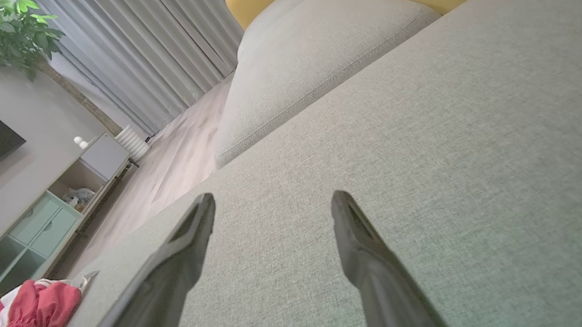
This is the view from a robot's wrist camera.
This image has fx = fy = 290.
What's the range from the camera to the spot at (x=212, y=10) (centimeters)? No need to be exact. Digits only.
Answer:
328
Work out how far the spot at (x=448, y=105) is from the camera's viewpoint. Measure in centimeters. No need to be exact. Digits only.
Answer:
24
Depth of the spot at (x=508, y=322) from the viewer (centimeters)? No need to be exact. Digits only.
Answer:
13
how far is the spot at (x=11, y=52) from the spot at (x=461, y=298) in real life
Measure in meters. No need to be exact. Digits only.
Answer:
3.68
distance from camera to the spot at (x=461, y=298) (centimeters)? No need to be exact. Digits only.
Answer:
14
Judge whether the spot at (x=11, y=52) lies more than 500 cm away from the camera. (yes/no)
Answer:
no
